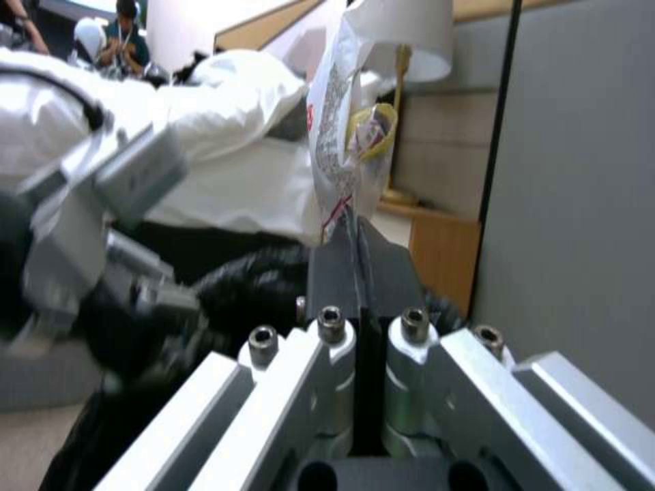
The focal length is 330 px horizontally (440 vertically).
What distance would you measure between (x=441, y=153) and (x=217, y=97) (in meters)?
0.732

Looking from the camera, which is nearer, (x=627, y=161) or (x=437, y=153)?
(x=627, y=161)

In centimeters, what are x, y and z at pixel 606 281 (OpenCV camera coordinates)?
(69.0, 6.6, 81.8)

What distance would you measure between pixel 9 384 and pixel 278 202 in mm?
664

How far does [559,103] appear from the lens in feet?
2.921

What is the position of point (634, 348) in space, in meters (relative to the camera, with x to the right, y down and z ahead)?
(0.728, 0.182, 0.782)

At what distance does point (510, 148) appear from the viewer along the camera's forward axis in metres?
0.982

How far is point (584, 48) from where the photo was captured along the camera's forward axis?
851mm

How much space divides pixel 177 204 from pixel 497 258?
90.9 centimetres

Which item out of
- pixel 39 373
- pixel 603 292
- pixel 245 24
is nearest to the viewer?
pixel 39 373

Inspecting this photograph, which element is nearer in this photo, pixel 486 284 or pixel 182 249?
pixel 182 249

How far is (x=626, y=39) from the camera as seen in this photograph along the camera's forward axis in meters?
0.794

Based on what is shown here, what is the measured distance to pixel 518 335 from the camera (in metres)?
0.968

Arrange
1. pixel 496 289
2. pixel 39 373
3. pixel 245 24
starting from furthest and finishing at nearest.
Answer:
1. pixel 245 24
2. pixel 496 289
3. pixel 39 373

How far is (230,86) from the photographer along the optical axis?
0.908 m

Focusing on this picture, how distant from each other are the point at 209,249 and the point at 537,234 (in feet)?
2.980

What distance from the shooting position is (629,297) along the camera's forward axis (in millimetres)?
787

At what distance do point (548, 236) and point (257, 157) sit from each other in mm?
824

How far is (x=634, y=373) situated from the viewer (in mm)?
782

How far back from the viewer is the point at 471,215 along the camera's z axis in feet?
3.487

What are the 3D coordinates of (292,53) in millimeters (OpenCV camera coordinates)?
(-182, -715, 1633)

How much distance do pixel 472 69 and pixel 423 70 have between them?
6.05 inches

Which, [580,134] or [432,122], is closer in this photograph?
[580,134]
